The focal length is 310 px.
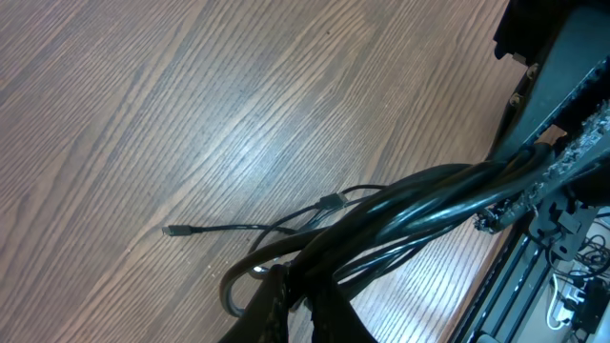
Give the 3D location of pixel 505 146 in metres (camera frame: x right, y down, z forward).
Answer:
(0.072, -0.009, 0.110)

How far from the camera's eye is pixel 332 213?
0.369 metres

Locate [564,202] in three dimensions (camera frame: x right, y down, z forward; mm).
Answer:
(319, 38, 377)

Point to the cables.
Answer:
(429, 201)

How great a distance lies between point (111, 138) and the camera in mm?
345

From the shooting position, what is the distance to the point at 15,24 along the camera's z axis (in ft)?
1.132

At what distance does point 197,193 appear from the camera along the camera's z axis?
352 millimetres

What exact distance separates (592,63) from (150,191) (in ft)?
1.205

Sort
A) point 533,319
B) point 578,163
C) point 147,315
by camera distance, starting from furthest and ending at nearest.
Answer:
point 533,319
point 147,315
point 578,163

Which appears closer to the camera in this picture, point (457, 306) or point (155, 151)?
point (155, 151)

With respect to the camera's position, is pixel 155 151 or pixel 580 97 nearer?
pixel 580 97

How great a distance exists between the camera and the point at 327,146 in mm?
378

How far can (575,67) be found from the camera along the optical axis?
10.4cm

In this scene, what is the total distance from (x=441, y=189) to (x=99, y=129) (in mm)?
374

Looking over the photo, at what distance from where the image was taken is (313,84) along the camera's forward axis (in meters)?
0.383

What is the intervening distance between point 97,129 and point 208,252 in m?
0.186

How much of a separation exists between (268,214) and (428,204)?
28.3cm

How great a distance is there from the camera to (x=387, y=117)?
1.285ft
